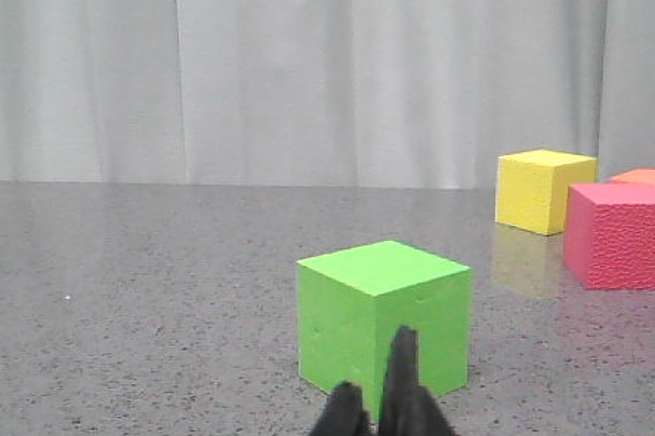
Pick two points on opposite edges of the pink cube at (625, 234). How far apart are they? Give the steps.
Physical size ≈ 7.5 cm
Edges: (625, 184), (625, 288)
Size in pixels = 288 - 184 = 104 px
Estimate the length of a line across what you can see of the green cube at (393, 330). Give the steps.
Physical size ≈ 8.1 cm
Edges: (299, 330), (467, 330)
Size in pixels = 467 - 299 = 168 px
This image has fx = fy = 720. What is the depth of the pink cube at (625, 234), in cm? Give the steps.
Distance = focal length · physical size / size in pixels = 720 · 7.5 / 104 = 51.9 cm
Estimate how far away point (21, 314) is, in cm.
43.4
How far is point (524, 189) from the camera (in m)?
0.621
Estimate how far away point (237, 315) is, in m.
0.437
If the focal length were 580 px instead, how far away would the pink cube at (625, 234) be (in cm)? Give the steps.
Distance = focal length · physical size / size in pixels = 580 · 7.5 / 104 = 41.8 cm
